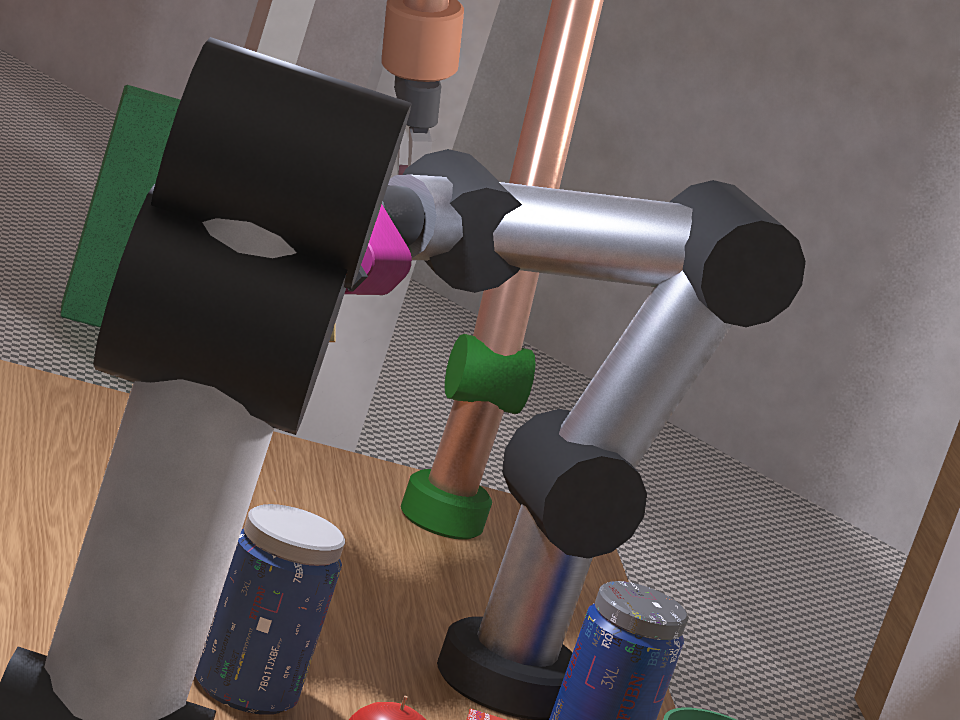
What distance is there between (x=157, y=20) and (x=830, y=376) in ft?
5.58

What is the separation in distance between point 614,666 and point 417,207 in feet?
1.20

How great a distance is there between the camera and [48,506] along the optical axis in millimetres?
2519

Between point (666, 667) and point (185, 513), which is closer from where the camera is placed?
point (185, 513)

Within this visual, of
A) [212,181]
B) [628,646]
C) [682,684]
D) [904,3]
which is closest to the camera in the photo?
[212,181]

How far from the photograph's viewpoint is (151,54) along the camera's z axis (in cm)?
635.9

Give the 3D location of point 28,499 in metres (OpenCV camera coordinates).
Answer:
(-0.355, 0.110, 2.519)

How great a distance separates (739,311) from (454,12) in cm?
77.4

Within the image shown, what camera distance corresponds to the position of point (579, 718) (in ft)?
7.70

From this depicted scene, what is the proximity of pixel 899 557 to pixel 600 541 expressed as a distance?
9.772 ft

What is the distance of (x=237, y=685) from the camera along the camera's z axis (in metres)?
2.26

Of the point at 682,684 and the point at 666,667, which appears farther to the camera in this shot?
the point at 682,684

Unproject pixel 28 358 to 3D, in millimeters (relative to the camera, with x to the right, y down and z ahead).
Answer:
(-687, -2, 4878)

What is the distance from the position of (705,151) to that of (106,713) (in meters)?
3.88

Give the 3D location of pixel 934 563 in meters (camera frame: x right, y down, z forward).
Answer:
(0.627, 0.281, 4.424)

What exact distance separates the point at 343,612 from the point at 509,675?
169 mm

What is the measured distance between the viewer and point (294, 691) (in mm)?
2278

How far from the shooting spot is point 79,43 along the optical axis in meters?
6.48

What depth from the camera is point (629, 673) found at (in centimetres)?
232.9

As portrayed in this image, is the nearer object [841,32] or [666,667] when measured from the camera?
[666,667]

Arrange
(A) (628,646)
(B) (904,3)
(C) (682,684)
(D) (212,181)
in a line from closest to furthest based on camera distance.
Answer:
1. (D) (212,181)
2. (A) (628,646)
3. (C) (682,684)
4. (B) (904,3)

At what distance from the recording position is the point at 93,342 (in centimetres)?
504.4

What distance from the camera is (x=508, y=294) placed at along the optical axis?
8.876 feet
